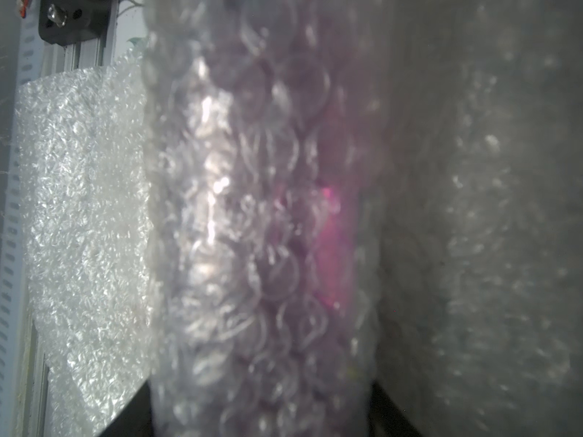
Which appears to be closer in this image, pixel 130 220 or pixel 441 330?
pixel 441 330

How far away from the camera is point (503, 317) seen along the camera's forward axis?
0.285 feet

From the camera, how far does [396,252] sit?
0.315ft

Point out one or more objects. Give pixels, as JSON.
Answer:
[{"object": "roll", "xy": [266, 227]}]

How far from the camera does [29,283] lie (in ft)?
0.587

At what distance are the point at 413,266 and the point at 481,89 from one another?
0.059m

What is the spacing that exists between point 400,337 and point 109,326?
6.58 inches

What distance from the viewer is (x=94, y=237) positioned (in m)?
0.153

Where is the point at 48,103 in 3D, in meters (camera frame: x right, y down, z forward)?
(-0.189, -0.083, 0.170)

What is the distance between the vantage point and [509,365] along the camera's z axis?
0.086 meters

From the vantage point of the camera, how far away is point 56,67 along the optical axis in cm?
16.6

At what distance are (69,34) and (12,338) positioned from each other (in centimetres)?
23.3

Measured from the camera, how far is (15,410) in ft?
0.607

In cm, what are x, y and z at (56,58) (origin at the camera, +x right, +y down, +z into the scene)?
(-17.8, -11.4, 16.6)

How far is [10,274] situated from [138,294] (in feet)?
0.527

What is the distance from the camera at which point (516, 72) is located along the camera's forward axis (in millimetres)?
85

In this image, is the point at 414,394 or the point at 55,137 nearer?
the point at 414,394

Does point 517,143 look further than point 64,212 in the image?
No
